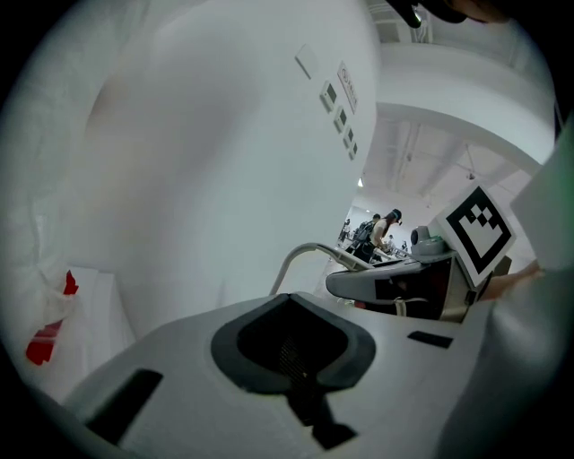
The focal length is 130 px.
Which object has the greater depth, the point at column 395, row 284 or the point at column 171, row 250? Tell me briefly.
That's the point at column 171, row 250.

Is the point at column 398, row 278 or is the point at column 379, row 134 the farther one from the camera? Tell me briefly.
Farther: the point at column 379, row 134

camera to the point at column 300, row 272 distance pls
Tell me briefly.
That's 75.0 cm.

the point at column 196, row 186 further from lens than the point at column 360, row 188
Yes or no?
No

How far is the point at column 395, row 284 to the point at column 360, row 188? Tell me briefly.
Close to 641.3 cm.

